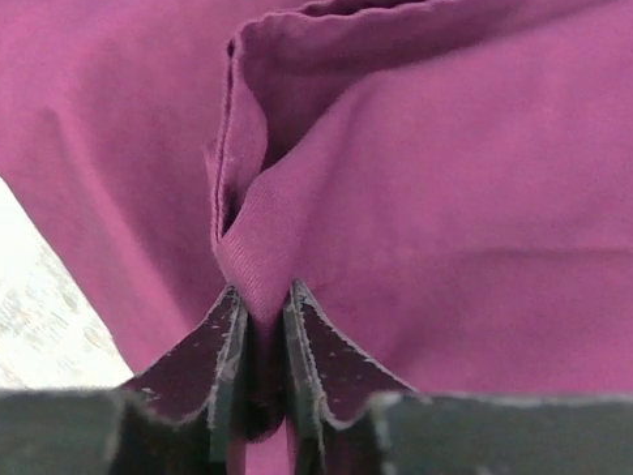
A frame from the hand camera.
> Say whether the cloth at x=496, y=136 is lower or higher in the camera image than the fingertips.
higher
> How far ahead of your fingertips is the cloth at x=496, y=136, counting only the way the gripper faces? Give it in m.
0.072 m
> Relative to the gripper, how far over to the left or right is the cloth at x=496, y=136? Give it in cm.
right 8.2 cm
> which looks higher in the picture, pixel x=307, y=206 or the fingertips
pixel x=307, y=206
